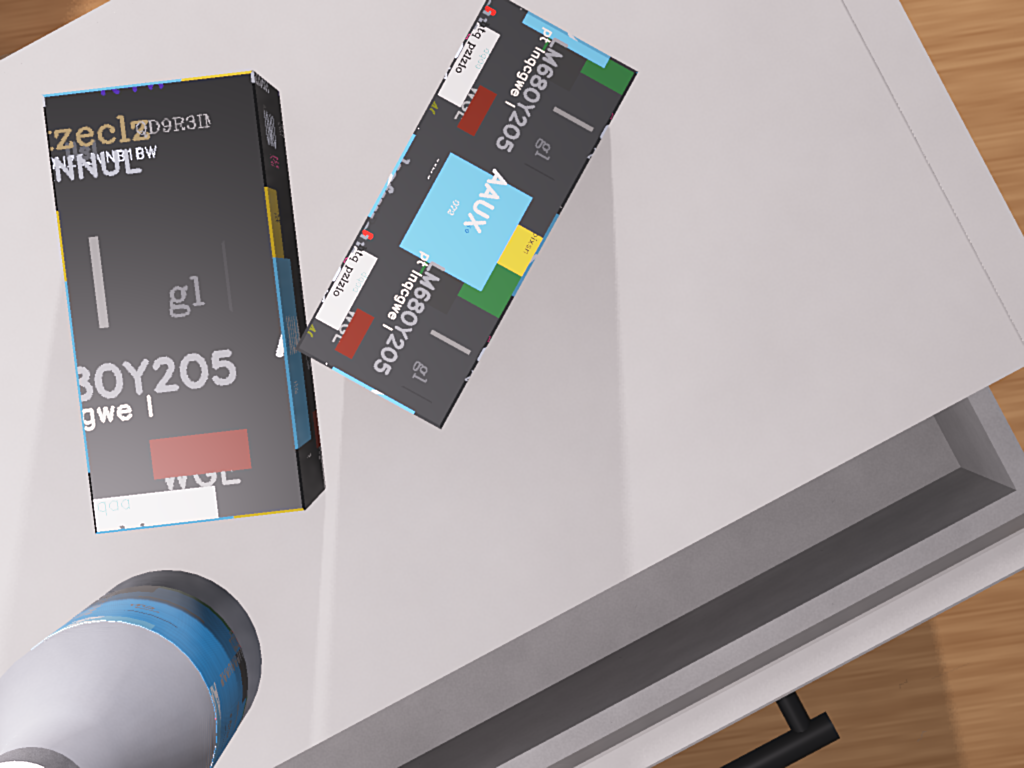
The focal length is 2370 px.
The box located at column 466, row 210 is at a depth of 57.6cm.
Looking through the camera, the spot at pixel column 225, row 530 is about 75.9cm away.
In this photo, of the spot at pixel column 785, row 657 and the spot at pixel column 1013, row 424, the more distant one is the spot at pixel column 1013, row 424.
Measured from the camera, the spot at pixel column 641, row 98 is 75.3cm away.
